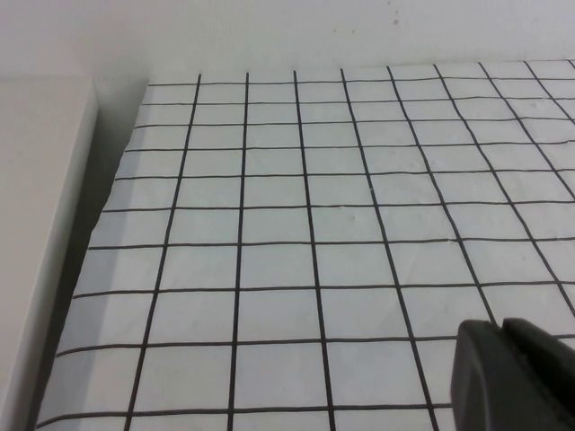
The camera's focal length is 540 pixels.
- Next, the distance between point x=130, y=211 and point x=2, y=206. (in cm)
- My estimate is 9.7 centimetres.
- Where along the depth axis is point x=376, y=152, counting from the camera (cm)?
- Close to 45.0 centimetres.
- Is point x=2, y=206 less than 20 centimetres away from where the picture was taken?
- No.
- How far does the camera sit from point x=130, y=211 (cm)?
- Depth: 38.9 centimetres.
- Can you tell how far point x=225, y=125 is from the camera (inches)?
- The camera is 19.1 inches from point x=225, y=125.
